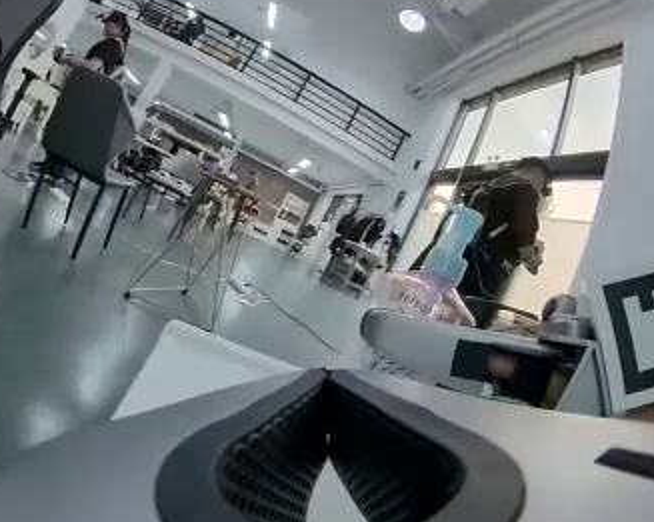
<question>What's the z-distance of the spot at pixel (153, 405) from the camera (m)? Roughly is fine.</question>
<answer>0.19</answer>
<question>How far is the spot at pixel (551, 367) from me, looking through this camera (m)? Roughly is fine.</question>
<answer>0.13</answer>
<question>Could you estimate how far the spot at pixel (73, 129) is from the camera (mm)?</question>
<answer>955</answer>
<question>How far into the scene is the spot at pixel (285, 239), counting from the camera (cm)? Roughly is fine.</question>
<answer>686</answer>
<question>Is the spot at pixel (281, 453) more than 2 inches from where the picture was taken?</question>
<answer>yep</answer>
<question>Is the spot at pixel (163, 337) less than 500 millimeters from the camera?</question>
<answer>yep</answer>
